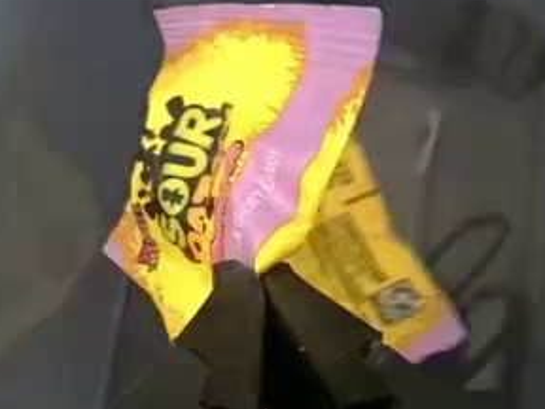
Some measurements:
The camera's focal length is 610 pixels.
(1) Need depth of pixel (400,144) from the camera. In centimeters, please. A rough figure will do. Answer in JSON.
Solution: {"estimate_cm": 19}
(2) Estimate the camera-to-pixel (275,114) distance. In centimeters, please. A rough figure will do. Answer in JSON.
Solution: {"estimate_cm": 12}
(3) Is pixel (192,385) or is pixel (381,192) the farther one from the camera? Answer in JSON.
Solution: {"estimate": "pixel (381,192)"}
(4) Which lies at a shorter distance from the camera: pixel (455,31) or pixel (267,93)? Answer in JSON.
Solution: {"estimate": "pixel (267,93)"}
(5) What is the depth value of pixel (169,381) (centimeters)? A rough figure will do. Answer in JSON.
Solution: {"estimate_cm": 6}
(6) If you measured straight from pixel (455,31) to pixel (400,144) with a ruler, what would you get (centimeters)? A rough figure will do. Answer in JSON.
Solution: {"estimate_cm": 4}
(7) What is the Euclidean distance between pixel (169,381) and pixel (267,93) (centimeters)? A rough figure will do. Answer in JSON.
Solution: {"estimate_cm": 7}
